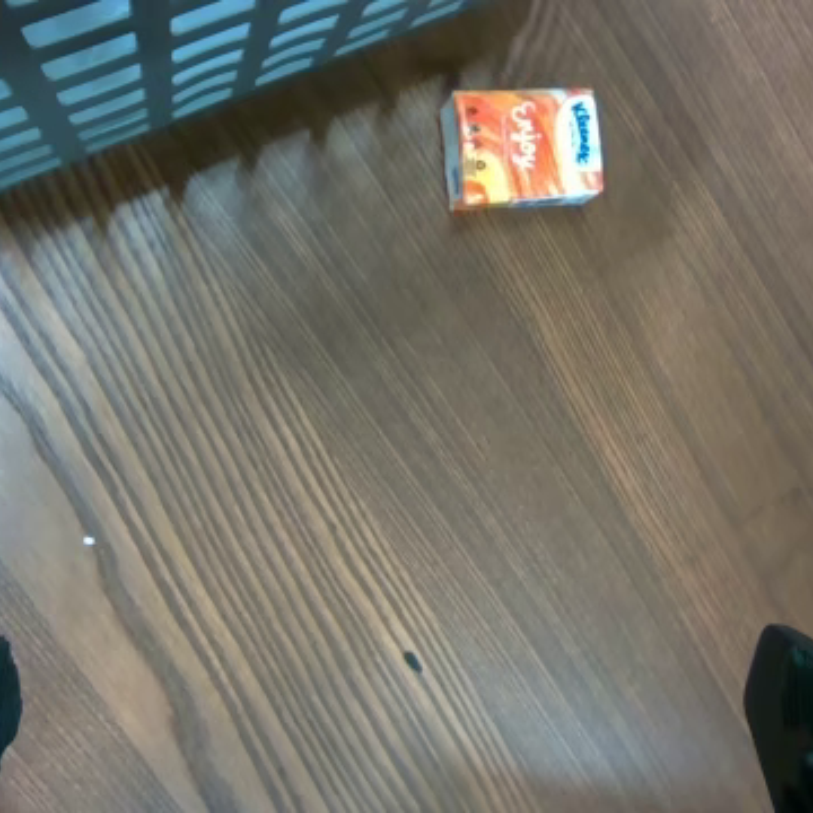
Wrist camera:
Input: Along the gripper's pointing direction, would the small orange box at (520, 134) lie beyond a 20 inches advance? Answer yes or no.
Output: No.
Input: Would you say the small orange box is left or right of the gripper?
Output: I'd say right.
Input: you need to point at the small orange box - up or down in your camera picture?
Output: It has to go up to point at the small orange box.
